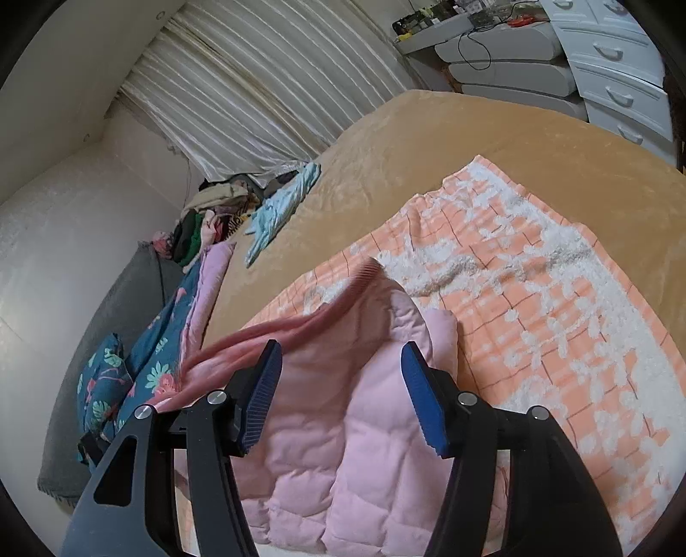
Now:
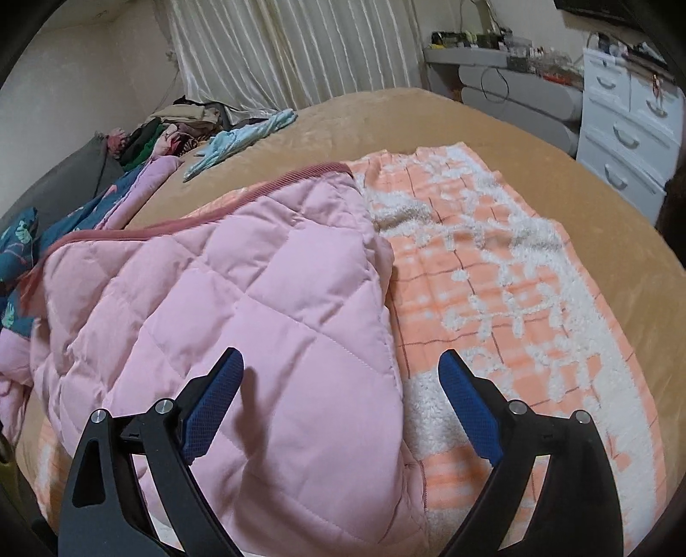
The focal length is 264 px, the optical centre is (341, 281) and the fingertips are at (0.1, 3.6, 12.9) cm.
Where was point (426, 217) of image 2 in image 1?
[473, 267]
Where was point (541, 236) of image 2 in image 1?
[571, 249]
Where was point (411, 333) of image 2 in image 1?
[482, 378]
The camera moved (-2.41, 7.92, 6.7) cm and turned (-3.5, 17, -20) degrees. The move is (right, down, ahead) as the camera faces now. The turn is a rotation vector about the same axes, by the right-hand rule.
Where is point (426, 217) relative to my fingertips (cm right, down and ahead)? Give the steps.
In image 1: (473, 267)
Lens distortion: too large to triangulate
Estimated depth ≈ 29.3 cm
Right of the camera ≈ 9.9 cm
Down from the camera ≈ -7.4 cm
From the fingertips = (right, down, depth) − fingertips = (9.9, -7.4, 29.3) − (0.1, 3.6, 12.9) = (9.8, -11.0, 16.4) cm
Is that point where the fingertips would close? no
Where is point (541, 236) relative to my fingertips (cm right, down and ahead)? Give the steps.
In image 1: (571, 249)
Lens distortion: too large to triangulate
Estimated depth ≈ 22.9 cm
Right of the camera ≈ 22.3 cm
Down from the camera ≈ -5.0 cm
From the fingertips = (right, down, depth) − fingertips = (22.3, -5.0, 22.9) − (0.1, 3.6, 12.9) = (22.2, -8.6, 10.0) cm
Is that point where the fingertips would close? no
